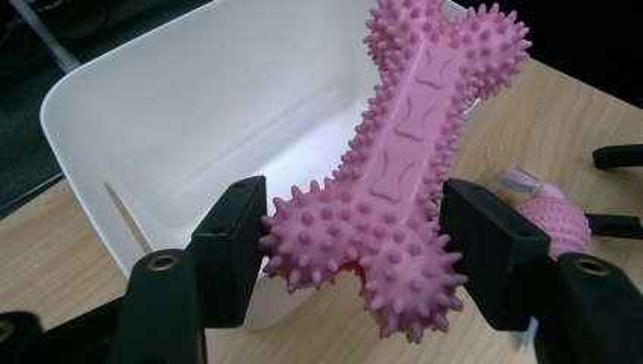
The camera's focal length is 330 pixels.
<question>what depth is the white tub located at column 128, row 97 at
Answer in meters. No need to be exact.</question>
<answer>Roughly 0.23m from the viewpoint.</answer>
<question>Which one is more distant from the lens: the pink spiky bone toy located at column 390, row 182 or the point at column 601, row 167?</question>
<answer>I think the point at column 601, row 167.</answer>
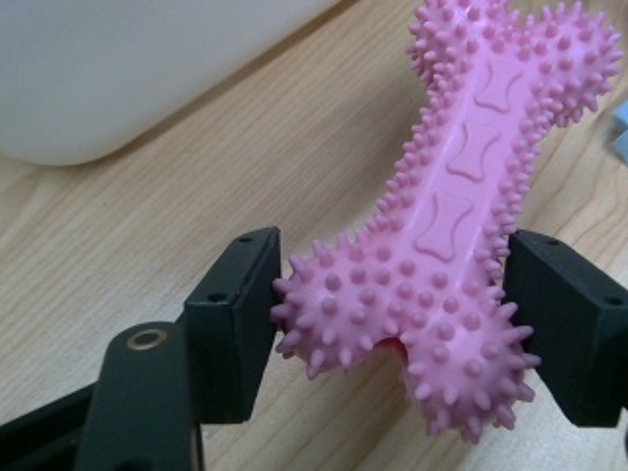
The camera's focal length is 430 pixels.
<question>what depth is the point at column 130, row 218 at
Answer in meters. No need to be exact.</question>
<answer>Roughly 0.16m from the viewpoint.</answer>
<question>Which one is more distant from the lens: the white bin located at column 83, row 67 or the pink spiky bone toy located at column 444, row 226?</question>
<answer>I think the white bin.</answer>
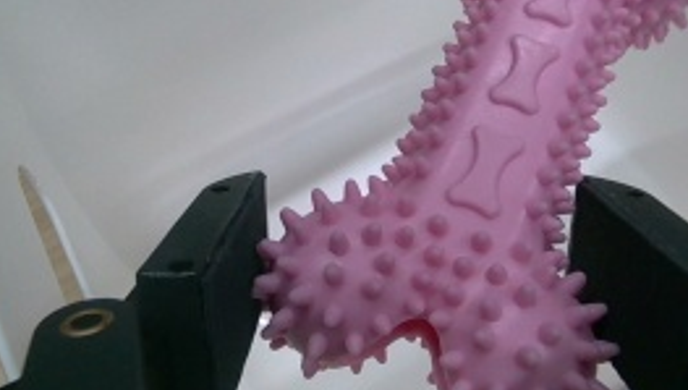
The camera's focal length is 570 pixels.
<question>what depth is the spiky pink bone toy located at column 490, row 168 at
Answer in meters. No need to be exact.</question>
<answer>Roughly 0.08m from the viewpoint.</answer>
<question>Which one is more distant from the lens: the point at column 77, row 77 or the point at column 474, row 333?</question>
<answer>I think the point at column 77, row 77.</answer>
